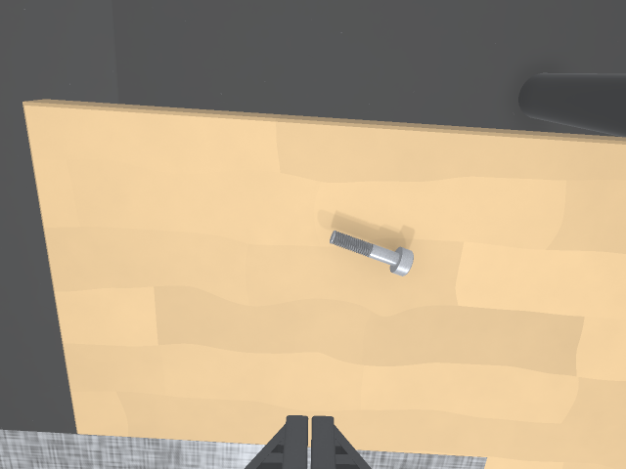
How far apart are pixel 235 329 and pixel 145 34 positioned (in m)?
0.746

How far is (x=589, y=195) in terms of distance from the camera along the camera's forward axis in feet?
0.970

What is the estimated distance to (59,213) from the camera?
0.970ft

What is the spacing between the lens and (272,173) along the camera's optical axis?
11.32 inches

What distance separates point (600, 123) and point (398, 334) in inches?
21.77

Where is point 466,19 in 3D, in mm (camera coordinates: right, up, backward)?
(299, 421, -844)

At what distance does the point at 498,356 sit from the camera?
342 millimetres

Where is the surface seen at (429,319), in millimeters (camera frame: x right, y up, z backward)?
(89, -64, -329)

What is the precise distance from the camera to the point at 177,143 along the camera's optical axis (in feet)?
0.918

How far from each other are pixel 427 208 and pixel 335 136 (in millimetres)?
81

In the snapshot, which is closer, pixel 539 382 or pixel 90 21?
pixel 539 382

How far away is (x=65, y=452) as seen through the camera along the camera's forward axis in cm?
37.2

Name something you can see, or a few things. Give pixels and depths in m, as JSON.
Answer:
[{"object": "bolt", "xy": [378, 252], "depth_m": 0.294}]

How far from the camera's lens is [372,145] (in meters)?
0.282

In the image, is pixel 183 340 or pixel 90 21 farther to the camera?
pixel 90 21

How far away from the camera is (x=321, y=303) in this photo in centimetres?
32.3

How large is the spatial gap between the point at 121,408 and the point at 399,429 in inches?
9.13

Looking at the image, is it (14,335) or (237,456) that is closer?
(237,456)
